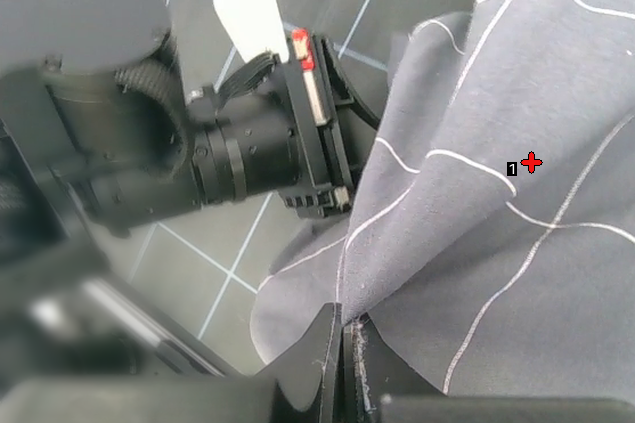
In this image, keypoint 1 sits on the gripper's right.
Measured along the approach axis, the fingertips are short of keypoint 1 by 2.2 in.
